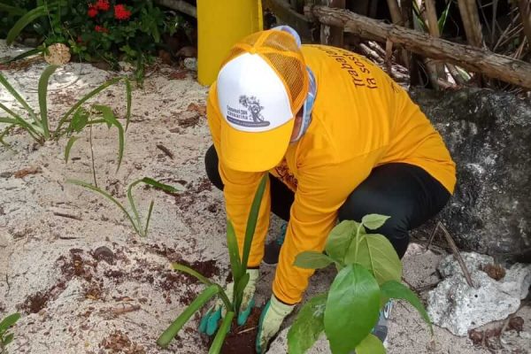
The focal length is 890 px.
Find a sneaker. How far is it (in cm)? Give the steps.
Pixel: (383, 323)
Edge pixels: (383, 345), (388, 301)
Apparent size = √((388 − 383)² + (345 − 301)²) = 44 px
Physical size ≈ 10.9 cm
Depth = focal length × physical size ÷ apparent size = 890 × 10.9 ÷ 44 = 220.5 cm
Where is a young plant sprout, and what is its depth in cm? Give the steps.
Pixel: (217, 288)
Edge pixels: (165, 346), (266, 174)
Apparent size = √((266 − 165)² + (346 − 174)²) = 199 px
Physical size ≈ 47.4 cm
Depth = focal length × physical size ÷ apparent size = 890 × 47.4 ÷ 199 = 212.0 cm
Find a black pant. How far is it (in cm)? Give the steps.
Pixel: (371, 197)
Edge pixels: (208, 176), (443, 204)
Apparent size = √((443 − 208)² + (204 − 176)²) = 237 px
Physical size ≈ 56.9 cm
Depth = focal length × physical size ÷ apparent size = 890 × 56.9 ÷ 237 = 213.7 cm
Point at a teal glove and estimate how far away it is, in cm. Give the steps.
Pixel: (221, 310)
Edge pixels: (200, 332), (258, 274)
Apparent size = √((258 − 200)² + (332 − 274)²) = 82 px
Physical size ≈ 21.2 cm
Depth = focal length × physical size ÷ apparent size = 890 × 21.2 ÷ 82 = 230.1 cm
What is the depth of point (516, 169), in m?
2.436
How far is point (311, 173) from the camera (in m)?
2.010
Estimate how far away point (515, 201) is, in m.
2.420
